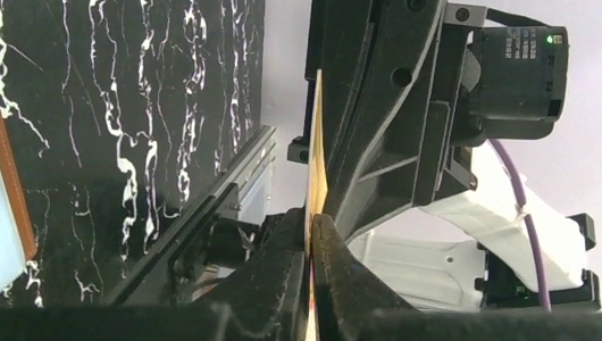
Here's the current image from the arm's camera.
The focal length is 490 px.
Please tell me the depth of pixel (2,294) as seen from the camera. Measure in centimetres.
31 centimetres
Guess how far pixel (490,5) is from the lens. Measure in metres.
0.68 metres
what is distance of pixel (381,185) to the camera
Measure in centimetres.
23 centimetres
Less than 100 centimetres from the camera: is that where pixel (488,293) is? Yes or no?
yes
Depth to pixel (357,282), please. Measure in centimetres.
9 centimetres
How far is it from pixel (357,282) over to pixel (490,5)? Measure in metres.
0.69 metres
